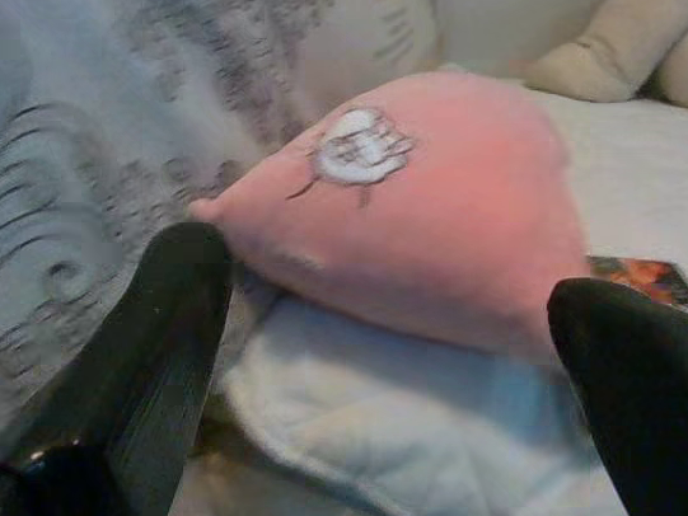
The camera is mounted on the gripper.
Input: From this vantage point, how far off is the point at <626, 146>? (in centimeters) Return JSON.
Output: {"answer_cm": 85.9}
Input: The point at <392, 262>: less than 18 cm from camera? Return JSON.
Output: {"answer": false}
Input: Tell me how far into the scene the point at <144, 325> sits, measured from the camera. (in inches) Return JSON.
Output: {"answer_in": 2.8}
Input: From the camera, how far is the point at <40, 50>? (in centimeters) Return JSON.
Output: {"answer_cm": 26.1}
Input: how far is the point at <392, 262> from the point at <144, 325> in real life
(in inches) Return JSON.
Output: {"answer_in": 10.7}
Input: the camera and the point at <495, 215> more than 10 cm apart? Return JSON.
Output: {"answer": true}
